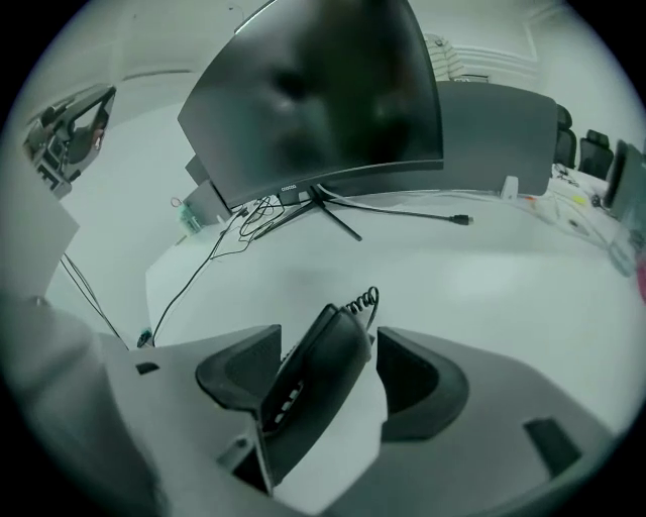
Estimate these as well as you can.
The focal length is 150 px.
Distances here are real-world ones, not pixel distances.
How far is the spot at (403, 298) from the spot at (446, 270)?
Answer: 81 mm
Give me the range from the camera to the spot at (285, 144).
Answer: 264 mm
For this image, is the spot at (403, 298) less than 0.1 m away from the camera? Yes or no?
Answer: no
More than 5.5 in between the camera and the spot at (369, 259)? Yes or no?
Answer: yes
